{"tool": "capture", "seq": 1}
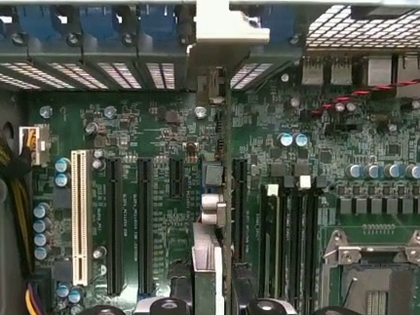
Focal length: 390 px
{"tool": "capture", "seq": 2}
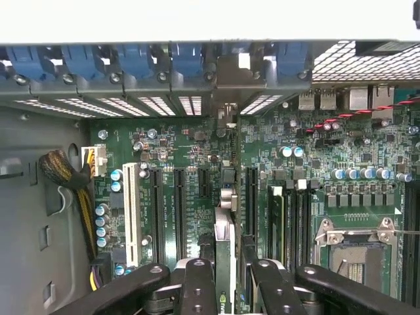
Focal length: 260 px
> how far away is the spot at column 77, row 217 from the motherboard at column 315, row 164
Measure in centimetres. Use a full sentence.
The estimated distance from the spot at column 77, row 217 to the motherboard at column 315, row 164 is 20.4 cm.
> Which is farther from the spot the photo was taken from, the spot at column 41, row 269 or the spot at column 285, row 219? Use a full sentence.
Of the spot at column 41, row 269 and the spot at column 285, row 219, the camera is farther from the spot at column 285, row 219.
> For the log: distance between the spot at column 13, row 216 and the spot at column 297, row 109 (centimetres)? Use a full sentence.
The spot at column 13, row 216 and the spot at column 297, row 109 sit about 21.3 cm from each other.
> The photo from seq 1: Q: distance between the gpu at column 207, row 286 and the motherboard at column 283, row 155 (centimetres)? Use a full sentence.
Between the gpu at column 207, row 286 and the motherboard at column 283, row 155, the distance is 14.1 cm.
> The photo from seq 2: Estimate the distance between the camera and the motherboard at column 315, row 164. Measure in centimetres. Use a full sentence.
From where the picture was taken, the motherboard at column 315, row 164 is about 22.5 cm away.
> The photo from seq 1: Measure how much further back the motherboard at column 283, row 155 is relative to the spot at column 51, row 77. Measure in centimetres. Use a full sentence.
Along the optical axis, the motherboard at column 283, row 155 is offset behind the spot at column 51, row 77 by 7.0 cm.
